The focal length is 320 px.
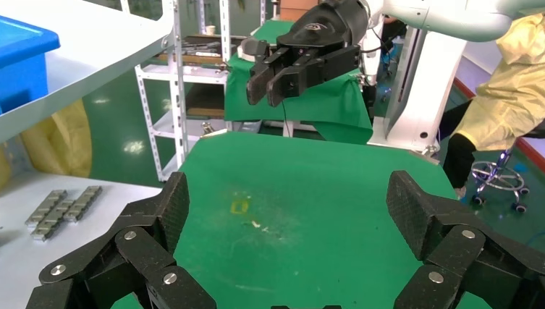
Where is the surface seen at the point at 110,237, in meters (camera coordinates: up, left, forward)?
(-0.028, 0.055, 0.104)

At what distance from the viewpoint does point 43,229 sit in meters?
0.61

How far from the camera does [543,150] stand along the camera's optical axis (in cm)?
268.6

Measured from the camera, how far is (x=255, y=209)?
61.6 centimetres

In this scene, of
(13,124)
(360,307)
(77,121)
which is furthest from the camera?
(77,121)

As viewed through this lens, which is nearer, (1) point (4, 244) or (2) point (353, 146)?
(1) point (4, 244)

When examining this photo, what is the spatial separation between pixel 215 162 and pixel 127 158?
1.67 meters

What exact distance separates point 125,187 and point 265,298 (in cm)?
50.2

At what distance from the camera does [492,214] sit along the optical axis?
2.20 meters

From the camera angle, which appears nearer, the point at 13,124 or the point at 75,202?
the point at 13,124

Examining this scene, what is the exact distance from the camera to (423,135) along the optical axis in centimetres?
201.7

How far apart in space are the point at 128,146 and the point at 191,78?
1149mm

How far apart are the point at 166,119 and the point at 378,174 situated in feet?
5.08

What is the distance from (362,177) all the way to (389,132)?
1449mm

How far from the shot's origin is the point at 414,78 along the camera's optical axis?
6.085 feet

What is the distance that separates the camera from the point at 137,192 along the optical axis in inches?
30.41

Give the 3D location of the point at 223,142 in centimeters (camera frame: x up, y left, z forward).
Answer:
(3.0, 12.9, 82.1)

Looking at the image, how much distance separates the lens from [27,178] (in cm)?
75.8

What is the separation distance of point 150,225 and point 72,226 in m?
0.67

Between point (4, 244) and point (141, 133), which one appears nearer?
point (4, 244)

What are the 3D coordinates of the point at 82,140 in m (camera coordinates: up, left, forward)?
(0.037, 0.493, 0.800)

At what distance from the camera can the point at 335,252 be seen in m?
0.54

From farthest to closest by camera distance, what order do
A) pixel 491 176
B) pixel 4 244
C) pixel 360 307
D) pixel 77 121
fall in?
pixel 491 176 → pixel 77 121 → pixel 4 244 → pixel 360 307
